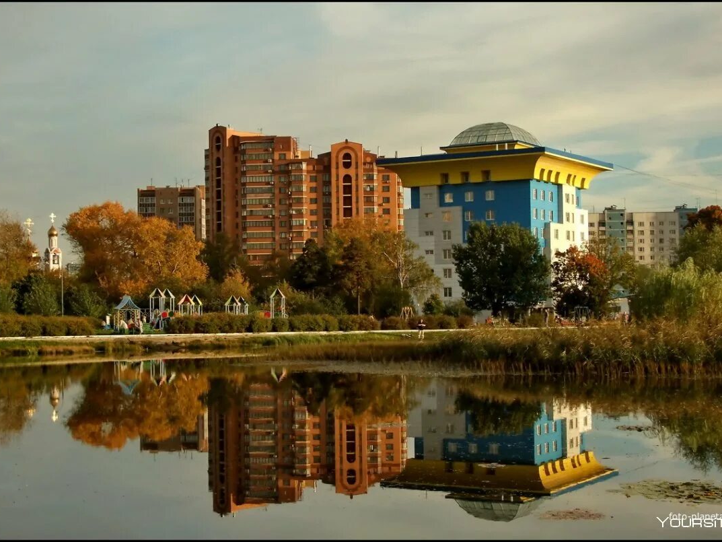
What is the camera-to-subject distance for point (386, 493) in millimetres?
16359

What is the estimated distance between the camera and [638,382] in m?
28.0

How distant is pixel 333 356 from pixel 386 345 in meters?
5.51

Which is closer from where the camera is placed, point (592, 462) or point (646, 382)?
point (592, 462)

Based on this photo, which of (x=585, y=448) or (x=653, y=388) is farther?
(x=653, y=388)

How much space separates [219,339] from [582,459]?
33.8 metres

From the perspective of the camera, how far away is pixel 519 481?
54.9 feet

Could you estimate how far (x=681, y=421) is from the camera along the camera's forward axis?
21.7m

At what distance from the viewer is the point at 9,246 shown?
75.4 m

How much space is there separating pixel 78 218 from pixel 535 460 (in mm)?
63936

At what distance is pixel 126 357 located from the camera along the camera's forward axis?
143 ft

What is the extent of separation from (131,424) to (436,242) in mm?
55239

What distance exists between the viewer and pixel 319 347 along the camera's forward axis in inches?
1818

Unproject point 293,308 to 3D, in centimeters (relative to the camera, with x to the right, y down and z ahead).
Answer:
(-429, 234, 6385)

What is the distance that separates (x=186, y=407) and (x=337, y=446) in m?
6.95

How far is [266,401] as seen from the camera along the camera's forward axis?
26.8 metres

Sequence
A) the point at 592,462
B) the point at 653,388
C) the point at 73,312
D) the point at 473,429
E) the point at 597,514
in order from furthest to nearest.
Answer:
1. the point at 73,312
2. the point at 653,388
3. the point at 473,429
4. the point at 592,462
5. the point at 597,514

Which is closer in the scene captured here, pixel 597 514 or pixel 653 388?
pixel 597 514

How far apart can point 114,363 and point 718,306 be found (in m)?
22.9

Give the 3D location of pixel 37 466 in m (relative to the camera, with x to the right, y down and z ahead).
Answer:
(-5.77, 3.49, 18.05)

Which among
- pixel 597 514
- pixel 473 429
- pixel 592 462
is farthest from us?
pixel 473 429

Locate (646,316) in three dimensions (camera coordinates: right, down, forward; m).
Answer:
(10.00, 1.60, 35.36)

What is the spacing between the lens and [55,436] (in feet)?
70.7
